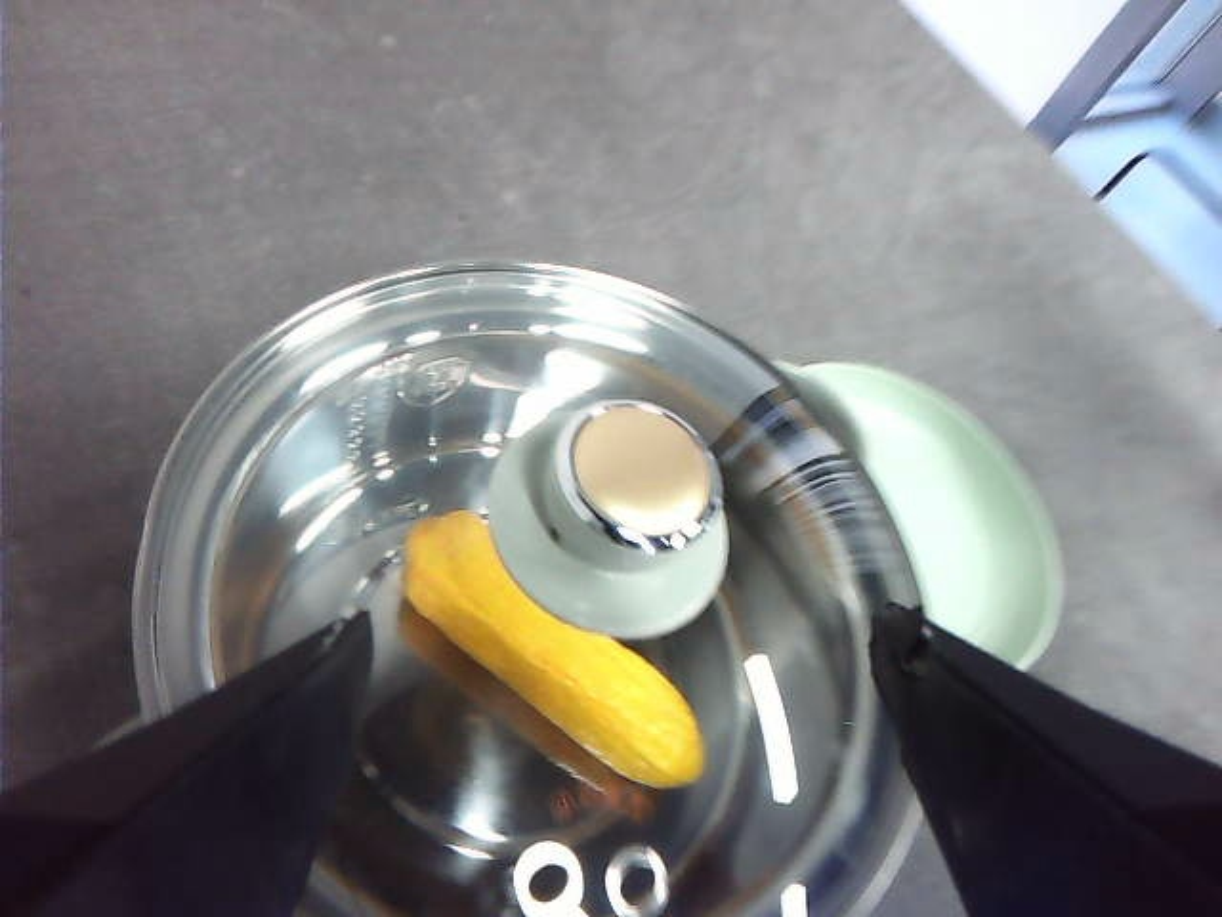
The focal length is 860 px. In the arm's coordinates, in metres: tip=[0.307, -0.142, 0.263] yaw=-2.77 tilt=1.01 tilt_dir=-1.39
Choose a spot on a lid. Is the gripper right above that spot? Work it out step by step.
Lid: at (371, 419)
Going straight down, the gripper lands at: (463, 869)
Offset right in the image ≈ -0.052 m
Offset up in the image ≈ 0.138 m
Image right, in the arm's axes = (cos(yaw), sin(yaw)) = (cos(-2.77), sin(-2.77)) = (-0.932, -0.363)
Image up, in the arm's axes = (-sin(yaw), cos(yaw)) = (0.363, -0.932)
Move = offset right · image right + offset up · image up = -0.052 · (-0.932, -0.363) + 0.138 · (0.363, -0.932) = (0.099, -0.110) m
Target = tip + move = (0.307, -0.142) + (0.099, -0.110) = (0.406, -0.252) m
Distance to move = √(0.099² + (-0.110)²) = 0.148 m
Lined up (within 0.02 m)? 0.148 ≥ 0.02, so no
